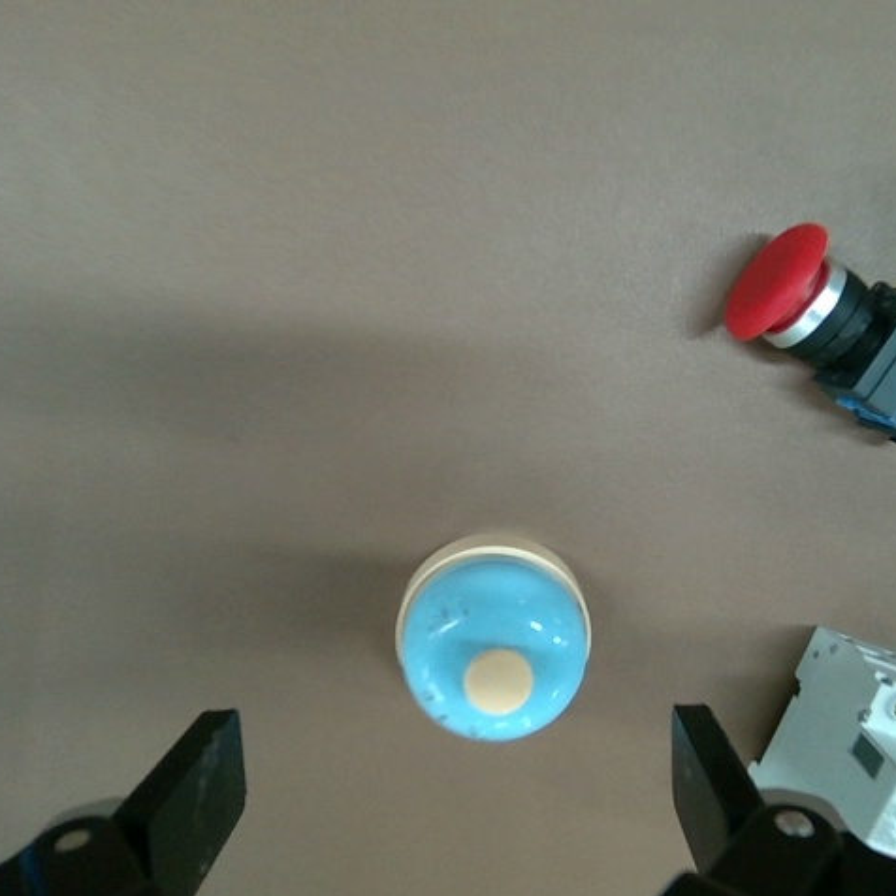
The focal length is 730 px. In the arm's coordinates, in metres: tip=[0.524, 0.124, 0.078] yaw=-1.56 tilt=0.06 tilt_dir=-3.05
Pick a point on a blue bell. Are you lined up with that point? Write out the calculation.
Blue bell: pixel (496, 642)
Going straight down, the gripper lands at: (465, 628)
Gap right in the image ≈ 0.009 m
Gap up in the image ≈ -0.004 m
Image right, in the arm's axes = (cos(yaw), sin(yaw)) = (cos(-1.56), sin(-1.56)) = (0.011, -1.000)
Image up, in the arm's axes = (-sin(yaw), cos(yaw)) = (1.000, 0.011)
Move = gap right * image right + gap up * image up = 0.009 * (0.011, -1.000) + (-0.004) * (1.000, 0.011) = (-0.004, -0.009) m
Target = tip + move = (0.524, 0.124) + (-0.004, -0.009) = (0.520, 0.115) m
Length of the move = sqrt((-0.004)^2 + (-0.009)^2) = 0.010 m
Lined up (within 0.02 m)? 0.010 < 0.02, so yes
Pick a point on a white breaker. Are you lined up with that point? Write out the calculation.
White breaker: pixel (887, 744)
Going straight down, the gripper lands at: (465, 628)
Gap right in the image ≈ 0.123 m
Gap up in the image ≈ -0.034 m
Image right, in the arm's axes = (cos(yaw), sin(yaw)) = (cos(-1.56), sin(-1.56)) = (0.011, -1.000)
Image up, in the arm's axes = (-sin(yaw), cos(yaw)) = (1.000, 0.011)
Move = gap right * image right + gap up * image up = 0.123 * (0.011, -1.000) + (-0.034) * (1.000, 0.011) = (-0.033, -0.123) m
Target = tip + move = (0.524, 0.124) + (-0.033, -0.123) = (0.491, 0.001) m
Length of the move = sqrt((-0.033)^2 + (-0.123)^2) = 0.127 m
Lined up (within 0.02 m)? 0.127 >= 0.02, so no
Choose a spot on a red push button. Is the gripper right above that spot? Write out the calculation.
Red push button: pixel (859, 330)
Going straight down, the gripper lands at: (465, 628)
Gap right in the image ≈ 0.114 m
Gap up in the image ≈ 0.085 m
Image right, in the arm's axes = (cos(yaw), sin(yaw)) = (cos(-1.56), sin(-1.56)) = (0.011, -1.000)
Image up, in the arm's axes = (-sin(yaw), cos(yaw)) = (1.000, 0.011)
Move = gap right * image right + gap up * image up = 0.114 * (0.011, -1.000) + 0.085 * (1.000, 0.011) = (0.086, -0.113) m
Target = tip + move = (0.524, 0.124) + (0.086, -0.113) = (0.610, 0.011) m
Length of the move = sqrt(0.086^2 + (-0.113)^2) = 0.142 m
Lined up (within 0.02 m)? 0.142 >= 0.02, so no
